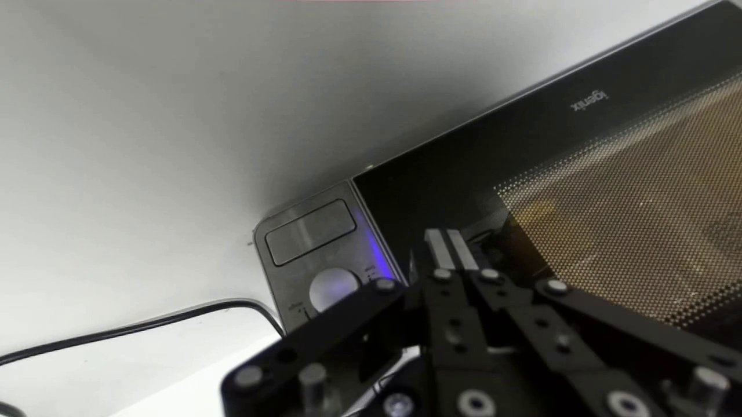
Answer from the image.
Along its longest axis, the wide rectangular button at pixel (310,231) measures 60 millimetres.
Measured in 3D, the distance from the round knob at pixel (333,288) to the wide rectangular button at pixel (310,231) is 47 millimetres.
